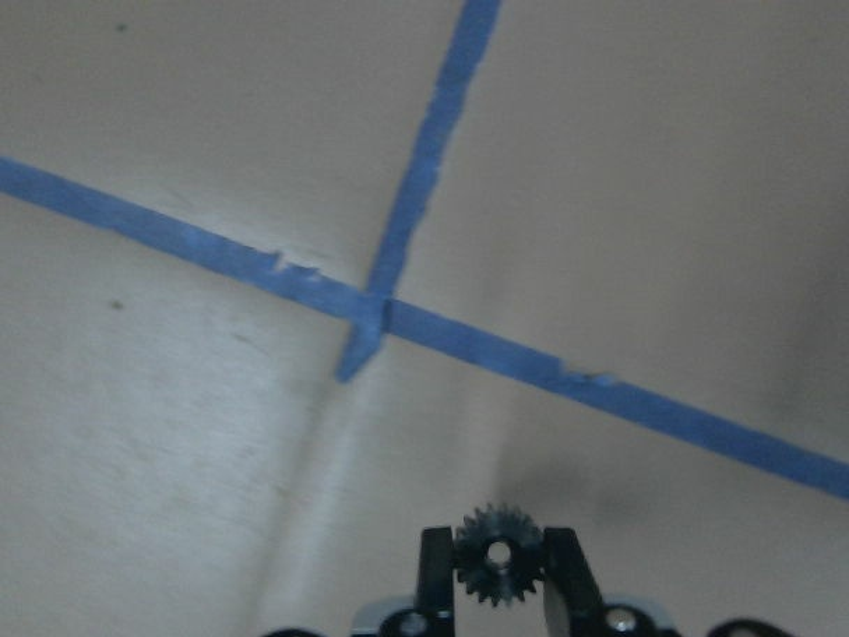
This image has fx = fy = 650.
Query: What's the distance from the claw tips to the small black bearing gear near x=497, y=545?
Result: 0.8 cm from the fingertips.
